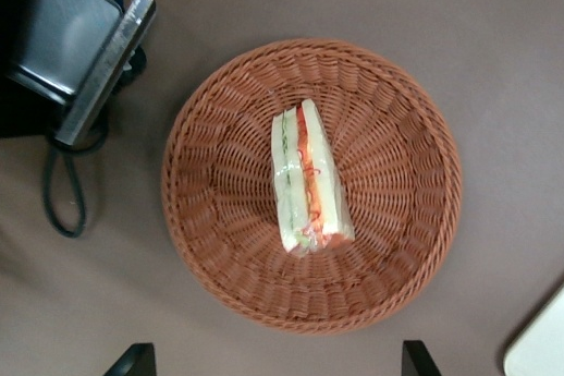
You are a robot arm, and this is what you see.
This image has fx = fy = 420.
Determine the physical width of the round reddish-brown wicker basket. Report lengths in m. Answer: 0.29
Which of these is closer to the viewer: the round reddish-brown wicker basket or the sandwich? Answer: sandwich
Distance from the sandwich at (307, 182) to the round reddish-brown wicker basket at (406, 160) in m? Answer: 0.13
